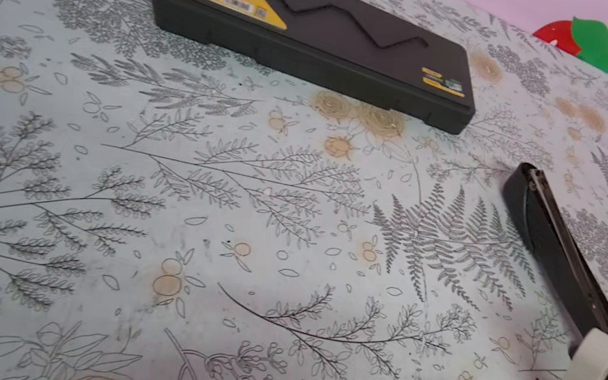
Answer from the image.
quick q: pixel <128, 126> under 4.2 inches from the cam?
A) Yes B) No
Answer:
B) No
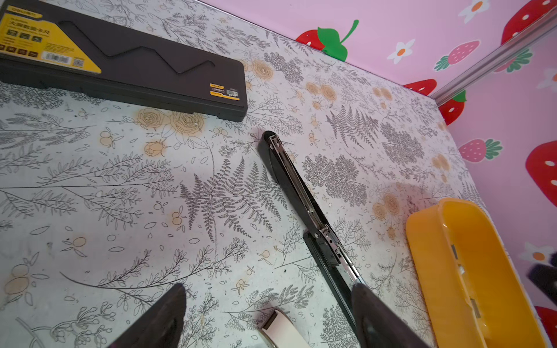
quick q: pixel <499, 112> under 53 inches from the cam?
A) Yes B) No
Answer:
A) Yes
